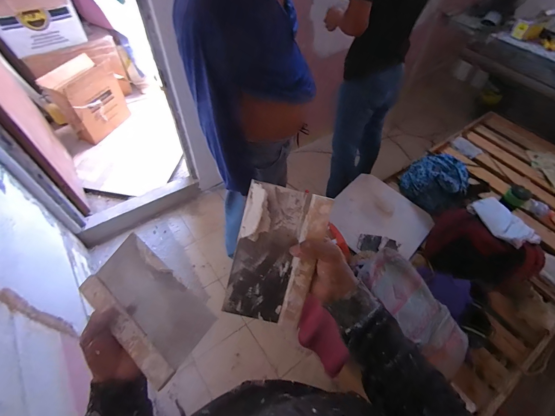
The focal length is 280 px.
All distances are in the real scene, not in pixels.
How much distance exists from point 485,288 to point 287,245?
119.8 cm

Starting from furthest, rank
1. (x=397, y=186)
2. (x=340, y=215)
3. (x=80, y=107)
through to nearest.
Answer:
(x=80, y=107) → (x=397, y=186) → (x=340, y=215)

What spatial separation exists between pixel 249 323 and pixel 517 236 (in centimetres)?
132.2

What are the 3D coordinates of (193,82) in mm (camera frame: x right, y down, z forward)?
(-201, -300, 676)

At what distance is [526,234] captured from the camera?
113.6 cm

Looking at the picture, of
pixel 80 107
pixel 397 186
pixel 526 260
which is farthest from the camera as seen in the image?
pixel 80 107

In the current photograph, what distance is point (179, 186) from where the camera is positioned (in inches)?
80.43

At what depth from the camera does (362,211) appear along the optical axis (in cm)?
155.5

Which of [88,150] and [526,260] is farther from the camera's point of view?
[88,150]

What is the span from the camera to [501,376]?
113.0 centimetres

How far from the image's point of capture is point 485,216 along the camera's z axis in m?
1.22

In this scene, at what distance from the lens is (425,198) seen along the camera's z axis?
1.58m

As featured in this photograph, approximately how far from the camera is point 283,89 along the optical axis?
0.82 metres

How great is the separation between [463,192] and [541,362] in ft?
2.67

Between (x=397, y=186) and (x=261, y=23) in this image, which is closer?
(x=261, y=23)

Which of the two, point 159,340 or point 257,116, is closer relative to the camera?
point 159,340

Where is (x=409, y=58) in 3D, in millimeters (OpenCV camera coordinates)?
(1106, -1249, 2377)

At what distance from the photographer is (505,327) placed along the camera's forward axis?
1282 mm

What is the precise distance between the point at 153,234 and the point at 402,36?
6.060 ft

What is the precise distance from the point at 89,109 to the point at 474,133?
302.5 centimetres

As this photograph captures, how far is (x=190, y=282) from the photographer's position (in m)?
1.82

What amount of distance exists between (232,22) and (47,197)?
147.6 cm

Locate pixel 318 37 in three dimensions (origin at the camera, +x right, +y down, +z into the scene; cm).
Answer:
(26.4, -109.3, 181.9)
